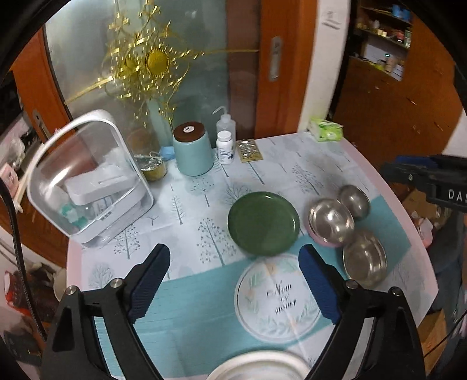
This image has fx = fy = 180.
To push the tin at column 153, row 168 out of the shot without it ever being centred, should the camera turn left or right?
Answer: right
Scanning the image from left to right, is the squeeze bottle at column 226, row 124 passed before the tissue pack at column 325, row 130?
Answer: yes
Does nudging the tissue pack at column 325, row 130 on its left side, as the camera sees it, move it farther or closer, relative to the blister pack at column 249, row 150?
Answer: farther
